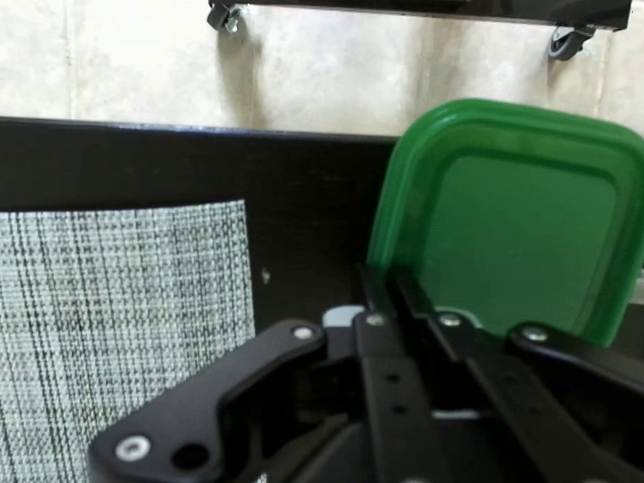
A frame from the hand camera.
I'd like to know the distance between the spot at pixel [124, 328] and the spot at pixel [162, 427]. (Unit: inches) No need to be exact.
4 inches
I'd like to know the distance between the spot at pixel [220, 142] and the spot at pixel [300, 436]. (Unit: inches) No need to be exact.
4 inches
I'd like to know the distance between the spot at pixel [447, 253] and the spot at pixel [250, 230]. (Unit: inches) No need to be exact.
3 inches
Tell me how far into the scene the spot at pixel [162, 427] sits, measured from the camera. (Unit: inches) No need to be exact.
3 inches
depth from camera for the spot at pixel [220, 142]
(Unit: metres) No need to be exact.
0.18 metres
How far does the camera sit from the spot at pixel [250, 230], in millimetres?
189 millimetres
